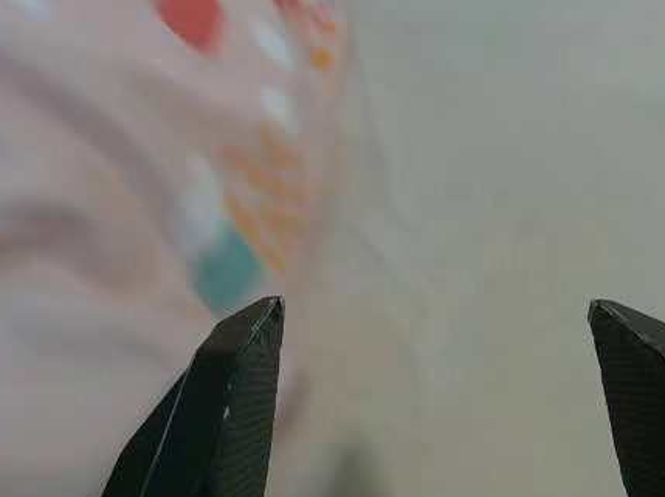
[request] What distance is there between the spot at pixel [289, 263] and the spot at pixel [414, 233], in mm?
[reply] 45 millimeters
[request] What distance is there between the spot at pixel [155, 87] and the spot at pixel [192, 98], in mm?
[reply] 17 millimeters
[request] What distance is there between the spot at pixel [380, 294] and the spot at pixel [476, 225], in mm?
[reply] 46 millimeters
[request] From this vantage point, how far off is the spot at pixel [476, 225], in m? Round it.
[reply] 0.22 meters
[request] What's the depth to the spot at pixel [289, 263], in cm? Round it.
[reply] 21 centimeters
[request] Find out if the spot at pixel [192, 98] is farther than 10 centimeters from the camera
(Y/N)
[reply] Y
